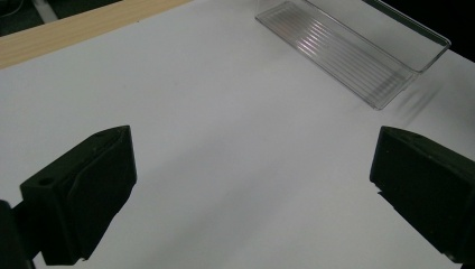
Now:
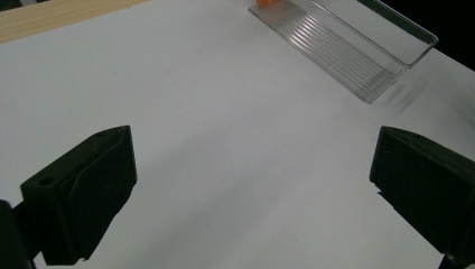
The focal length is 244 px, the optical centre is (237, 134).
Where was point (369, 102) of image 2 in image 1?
[379, 109]
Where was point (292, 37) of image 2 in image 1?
[299, 44]
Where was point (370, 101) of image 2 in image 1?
[380, 108]
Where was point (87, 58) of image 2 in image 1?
[100, 72]
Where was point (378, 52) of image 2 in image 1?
[388, 56]
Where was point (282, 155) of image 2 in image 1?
[289, 164]
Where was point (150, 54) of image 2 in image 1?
[159, 66]
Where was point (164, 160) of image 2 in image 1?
[171, 171]
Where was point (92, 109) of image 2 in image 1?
[104, 121]
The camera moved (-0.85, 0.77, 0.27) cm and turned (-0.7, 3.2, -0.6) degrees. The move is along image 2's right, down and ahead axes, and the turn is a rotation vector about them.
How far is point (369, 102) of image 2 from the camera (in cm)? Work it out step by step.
In image 1: (379, 109)
Lens distortion: small
With the camera's turn undone = (379, 109) rotated by (0.7, -3.2, 0.6) degrees = (362, 108)
Parallax in x = 362 - 369 = -7 px, too small to triangulate
Estimated depth ≈ 34.1 cm
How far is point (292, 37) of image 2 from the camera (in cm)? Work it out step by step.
In image 1: (299, 44)
Lens distortion: small
With the camera's turn undone = (299, 44) rotated by (0.7, -3.2, 0.6) degrees = (286, 42)
Parallax in x = 286 - 292 = -6 px, too small to triangulate
Estimated depth ≈ 38.9 cm
